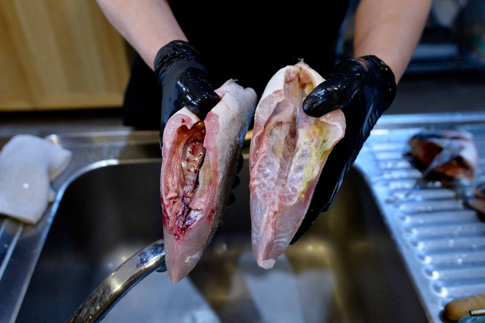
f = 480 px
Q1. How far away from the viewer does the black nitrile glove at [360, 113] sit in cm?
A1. 46.1

